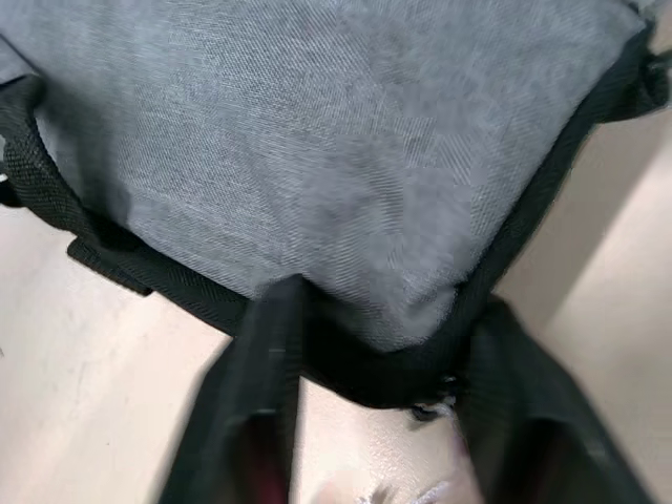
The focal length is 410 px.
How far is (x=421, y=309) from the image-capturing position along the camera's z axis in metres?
0.081

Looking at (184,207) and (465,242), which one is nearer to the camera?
(465,242)

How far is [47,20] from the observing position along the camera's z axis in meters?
0.127

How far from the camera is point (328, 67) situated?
0.270ft

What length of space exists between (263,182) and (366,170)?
25mm

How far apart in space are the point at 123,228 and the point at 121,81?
4.0 cm

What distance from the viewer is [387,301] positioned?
84mm

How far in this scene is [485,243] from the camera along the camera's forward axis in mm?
76

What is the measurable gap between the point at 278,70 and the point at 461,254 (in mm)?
53

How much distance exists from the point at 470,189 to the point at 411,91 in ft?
0.072

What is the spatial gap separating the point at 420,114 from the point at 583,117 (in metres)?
0.030

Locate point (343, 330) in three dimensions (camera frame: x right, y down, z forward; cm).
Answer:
(0.2, 1.8, 9.1)

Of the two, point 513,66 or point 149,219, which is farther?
point 149,219

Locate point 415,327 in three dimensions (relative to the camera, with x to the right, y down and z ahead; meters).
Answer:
(0.016, 0.015, 0.082)

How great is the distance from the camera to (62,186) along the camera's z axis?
0.111 meters

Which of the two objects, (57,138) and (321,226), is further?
(57,138)

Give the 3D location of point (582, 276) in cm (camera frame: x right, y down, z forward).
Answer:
(5.8, 0.6, 9.5)

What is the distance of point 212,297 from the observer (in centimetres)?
10.6

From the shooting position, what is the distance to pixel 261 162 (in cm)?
9.2

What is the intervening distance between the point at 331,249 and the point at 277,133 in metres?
0.027

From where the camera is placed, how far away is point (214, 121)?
9.6 cm
